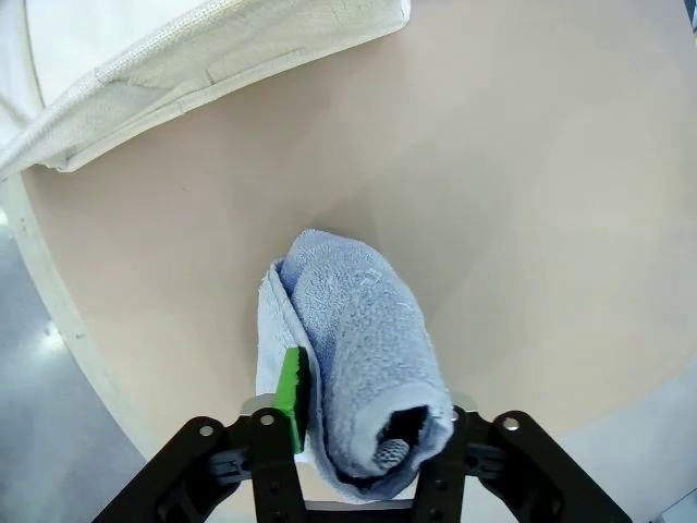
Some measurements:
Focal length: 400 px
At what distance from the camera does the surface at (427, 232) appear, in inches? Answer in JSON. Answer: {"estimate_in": 10.5}
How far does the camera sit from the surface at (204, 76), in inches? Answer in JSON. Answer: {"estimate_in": 8.4}
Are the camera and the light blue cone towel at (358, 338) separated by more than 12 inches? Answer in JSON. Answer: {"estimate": false}
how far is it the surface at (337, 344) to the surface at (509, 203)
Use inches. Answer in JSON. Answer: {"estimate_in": 7.4}
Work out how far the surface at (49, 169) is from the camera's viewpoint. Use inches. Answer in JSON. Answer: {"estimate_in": 9.5}
